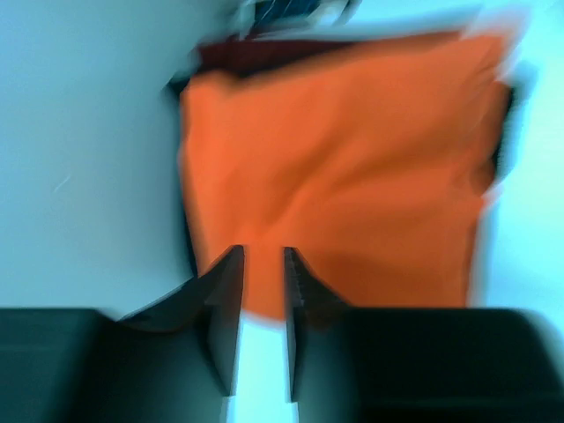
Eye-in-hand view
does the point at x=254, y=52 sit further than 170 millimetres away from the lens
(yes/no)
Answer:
yes
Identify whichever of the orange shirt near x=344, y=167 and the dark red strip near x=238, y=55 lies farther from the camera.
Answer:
the dark red strip
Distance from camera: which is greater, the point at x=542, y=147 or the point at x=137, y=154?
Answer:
the point at x=137, y=154
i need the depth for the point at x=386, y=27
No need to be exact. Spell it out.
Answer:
two hundred seventy-five millimetres
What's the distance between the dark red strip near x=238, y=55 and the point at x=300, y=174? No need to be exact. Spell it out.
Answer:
one hundred forty-six millimetres
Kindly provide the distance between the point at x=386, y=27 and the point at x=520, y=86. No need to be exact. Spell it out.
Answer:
one hundred nine millimetres
